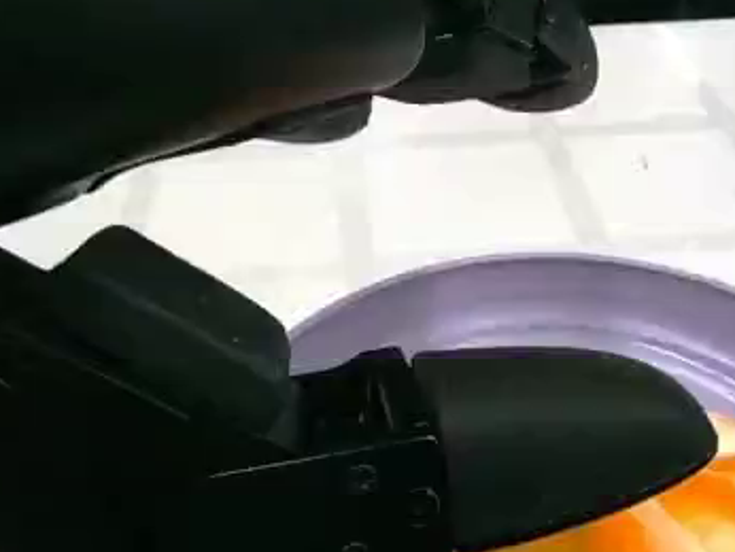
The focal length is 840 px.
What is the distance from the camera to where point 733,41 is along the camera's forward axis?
1.517 feet

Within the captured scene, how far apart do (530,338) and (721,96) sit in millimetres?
224

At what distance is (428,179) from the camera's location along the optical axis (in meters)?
0.363

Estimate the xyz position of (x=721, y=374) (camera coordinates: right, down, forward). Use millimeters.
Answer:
(106, 30, 242)

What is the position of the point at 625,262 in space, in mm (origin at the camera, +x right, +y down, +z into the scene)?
(82, -4, 260)

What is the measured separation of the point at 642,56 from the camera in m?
0.450

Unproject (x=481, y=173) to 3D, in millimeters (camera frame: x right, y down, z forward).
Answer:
(50, -45, 365)

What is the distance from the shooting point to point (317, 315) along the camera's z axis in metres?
0.251

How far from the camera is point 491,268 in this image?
0.867 feet

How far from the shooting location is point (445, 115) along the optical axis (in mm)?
407

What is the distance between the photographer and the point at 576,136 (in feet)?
1.267

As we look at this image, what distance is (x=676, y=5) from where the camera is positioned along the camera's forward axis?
686 mm

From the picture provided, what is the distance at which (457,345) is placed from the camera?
263 mm

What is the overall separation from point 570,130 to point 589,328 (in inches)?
6.20
